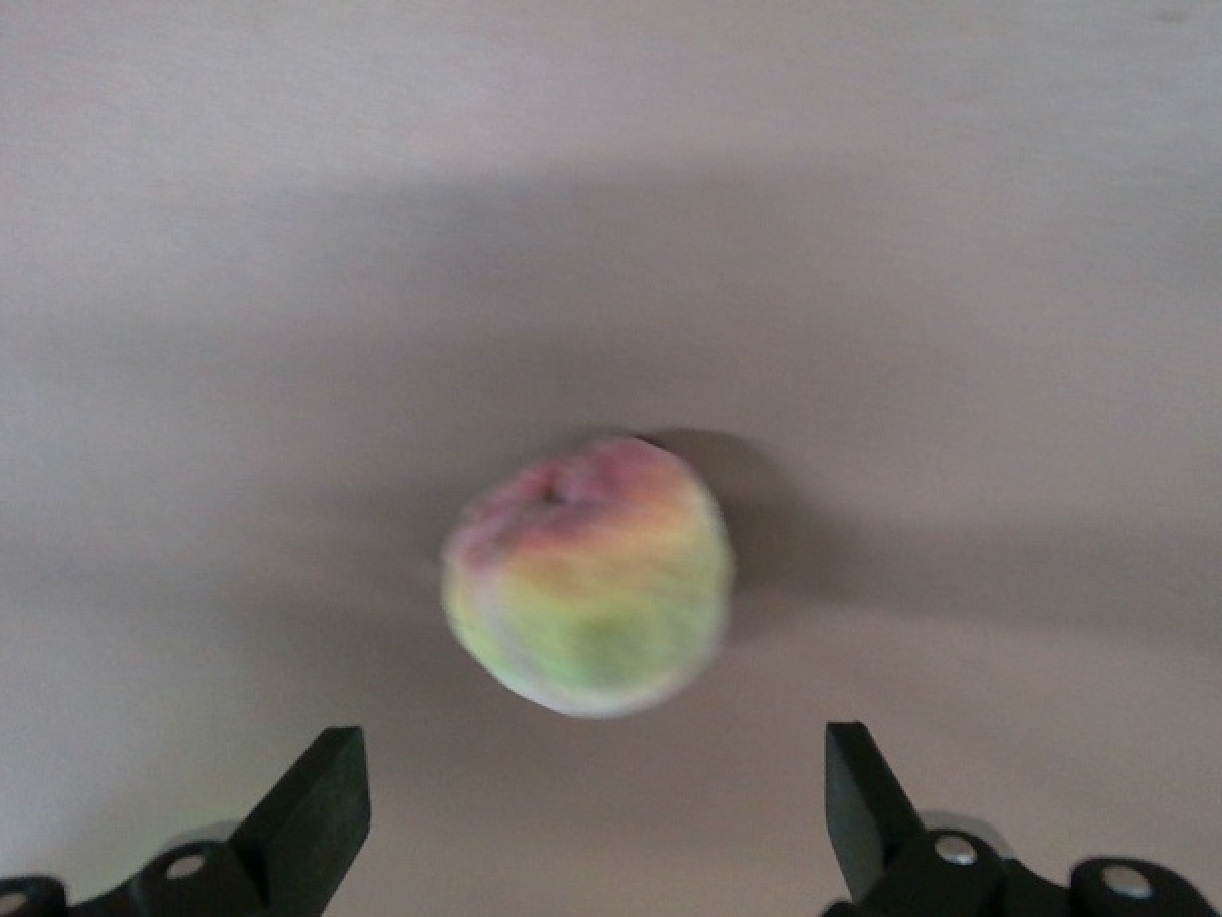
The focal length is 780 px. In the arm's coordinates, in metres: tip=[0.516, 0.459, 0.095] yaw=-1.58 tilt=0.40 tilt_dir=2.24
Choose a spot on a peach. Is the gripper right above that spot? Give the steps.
Peach: pixel (587, 574)
Going straight down, the gripper lands at: (641, 656)
Offset right in the image ≈ -0.013 m
Offset up in the image ≈ 0.021 m
Image right, in the arm's axes = (cos(yaw), sin(yaw)) = (cos(-1.58), sin(-1.58)) = (-0.009, -1.000)
Image up, in the arm's axes = (-sin(yaw), cos(yaw)) = (1.000, -0.009)
Move = offset right × image right + offset up × image up = -0.013 × (-0.009, -1.000) + 0.021 × (1.000, -0.009) = (0.021, 0.013) m
Target = tip + move = (0.516, 0.459) + (0.021, 0.013) = (0.537, 0.472) m
Length of the move = √(0.021² + 0.013²) = 0.025 m
Lined up (within 0.02 m)? 0.025 ≥ 0.02, so no
